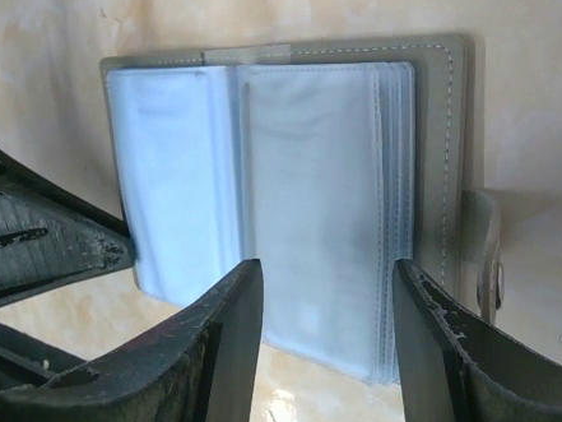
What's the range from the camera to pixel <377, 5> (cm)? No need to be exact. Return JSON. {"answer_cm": 16}
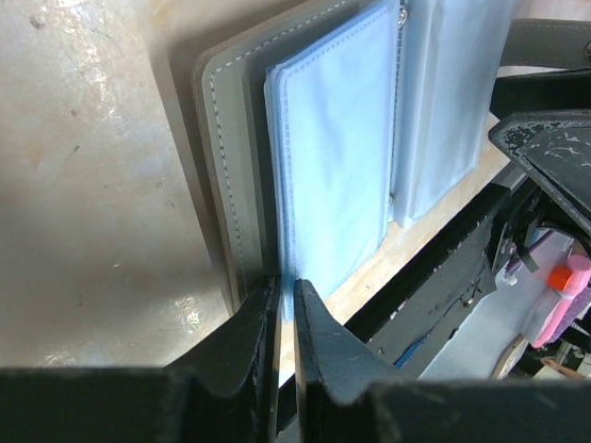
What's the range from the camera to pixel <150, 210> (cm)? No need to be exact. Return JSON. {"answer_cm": 11}
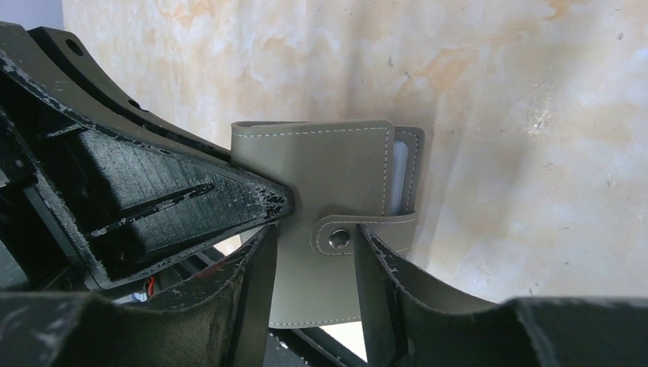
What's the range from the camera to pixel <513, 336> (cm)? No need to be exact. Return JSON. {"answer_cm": 3}
